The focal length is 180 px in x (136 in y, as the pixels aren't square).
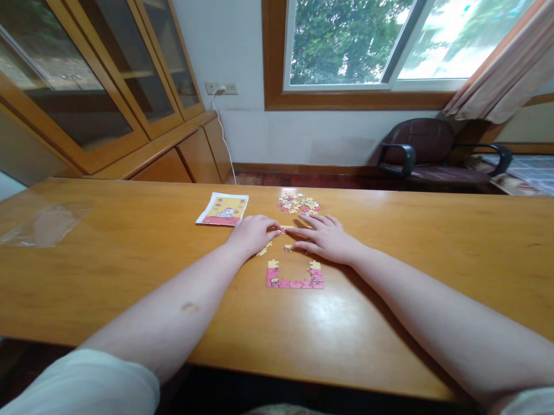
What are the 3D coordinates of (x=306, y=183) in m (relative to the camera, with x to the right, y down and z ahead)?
(0.286, -0.323, 1.842)

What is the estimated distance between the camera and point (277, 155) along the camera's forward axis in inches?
71.99

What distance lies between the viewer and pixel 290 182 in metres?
1.895

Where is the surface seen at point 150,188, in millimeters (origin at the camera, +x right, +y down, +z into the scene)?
(-413, -84, 558)

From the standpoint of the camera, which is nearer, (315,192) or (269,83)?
(315,192)

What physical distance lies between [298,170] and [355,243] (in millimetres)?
1722

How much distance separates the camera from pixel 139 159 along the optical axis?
732 mm

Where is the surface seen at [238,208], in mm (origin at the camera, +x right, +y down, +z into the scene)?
(-105, 2, 484)

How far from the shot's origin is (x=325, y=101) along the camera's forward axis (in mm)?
1440

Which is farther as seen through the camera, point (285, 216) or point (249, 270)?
point (285, 216)

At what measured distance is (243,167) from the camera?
196.8cm

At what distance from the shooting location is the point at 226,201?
50.7 centimetres

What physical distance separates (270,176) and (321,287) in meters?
1.736

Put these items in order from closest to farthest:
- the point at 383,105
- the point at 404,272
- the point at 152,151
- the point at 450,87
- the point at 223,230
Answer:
1. the point at 404,272
2. the point at 223,230
3. the point at 152,151
4. the point at 450,87
5. the point at 383,105

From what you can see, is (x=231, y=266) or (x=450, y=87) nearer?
(x=231, y=266)

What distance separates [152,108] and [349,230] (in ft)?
6.528

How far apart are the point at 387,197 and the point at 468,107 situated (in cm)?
153.4

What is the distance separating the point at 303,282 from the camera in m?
0.329

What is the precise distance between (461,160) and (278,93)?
1.566 m

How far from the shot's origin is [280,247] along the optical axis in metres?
0.387

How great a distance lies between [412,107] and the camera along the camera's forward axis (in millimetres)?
1516

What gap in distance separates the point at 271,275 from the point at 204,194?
0.357 meters

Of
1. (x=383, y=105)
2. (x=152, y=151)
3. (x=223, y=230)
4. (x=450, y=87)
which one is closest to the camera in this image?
(x=223, y=230)
